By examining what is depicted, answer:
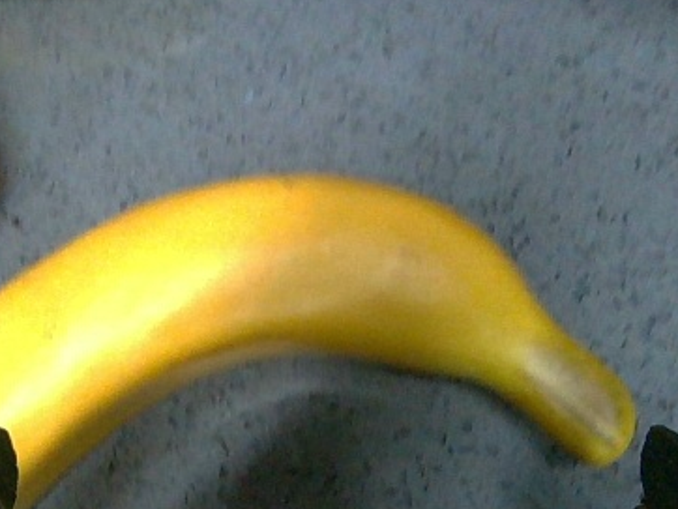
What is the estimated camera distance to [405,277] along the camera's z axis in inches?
5.87

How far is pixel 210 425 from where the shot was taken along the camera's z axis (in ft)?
0.551

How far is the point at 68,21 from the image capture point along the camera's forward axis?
219 millimetres

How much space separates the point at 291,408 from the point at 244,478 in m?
0.019

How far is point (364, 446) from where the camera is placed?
16.4 cm

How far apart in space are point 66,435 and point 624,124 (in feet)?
0.489

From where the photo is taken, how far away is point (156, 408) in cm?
17.0

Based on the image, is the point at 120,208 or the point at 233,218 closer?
the point at 233,218

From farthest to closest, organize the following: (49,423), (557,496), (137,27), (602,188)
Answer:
(137,27) > (602,188) > (557,496) > (49,423)

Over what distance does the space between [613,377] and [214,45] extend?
13.5 centimetres

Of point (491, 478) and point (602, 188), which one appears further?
point (602, 188)

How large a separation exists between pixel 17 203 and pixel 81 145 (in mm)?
24

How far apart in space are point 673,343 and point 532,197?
0.045 metres

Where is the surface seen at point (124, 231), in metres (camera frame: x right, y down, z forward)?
(-0.043, -0.005, 0.147)

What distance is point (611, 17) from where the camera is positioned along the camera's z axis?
20.5cm

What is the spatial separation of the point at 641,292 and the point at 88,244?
0.121 m

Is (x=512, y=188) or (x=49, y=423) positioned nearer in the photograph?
(x=49, y=423)

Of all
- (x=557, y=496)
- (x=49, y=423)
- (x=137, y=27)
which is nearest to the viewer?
(x=49, y=423)

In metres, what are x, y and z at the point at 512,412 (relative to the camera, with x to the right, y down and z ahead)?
(0.037, 0.034, 0.165)

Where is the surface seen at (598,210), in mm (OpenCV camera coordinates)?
(60, -10, 184)

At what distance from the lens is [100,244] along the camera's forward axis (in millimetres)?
146

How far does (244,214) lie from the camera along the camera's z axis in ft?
0.487

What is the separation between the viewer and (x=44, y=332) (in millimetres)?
138
